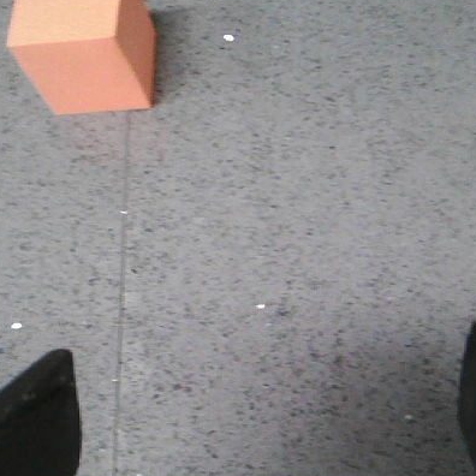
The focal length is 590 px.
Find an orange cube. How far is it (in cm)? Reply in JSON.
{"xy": [82, 31], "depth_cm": 31.3}
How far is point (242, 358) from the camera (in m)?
0.293
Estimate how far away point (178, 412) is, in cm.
28.5
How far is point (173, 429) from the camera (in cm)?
28.2
